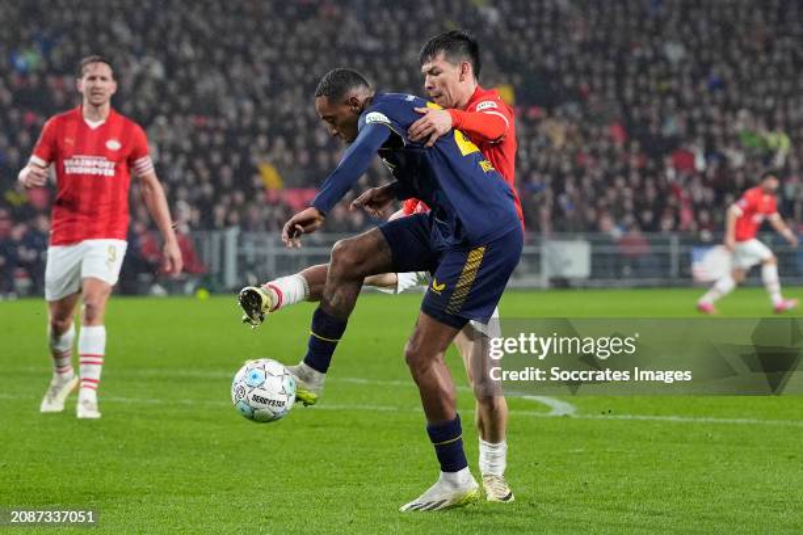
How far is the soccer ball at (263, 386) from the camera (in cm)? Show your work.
Endpoints: (230, 390), (296, 390)
Real size ≈ 29.7 cm
Apparent size = 296 - 230 = 66 px
Focal length ≈ 2900 px
Distance = focal length * real size / apparent size = 2900 * 29.7 / 66 = 1305.0 cm
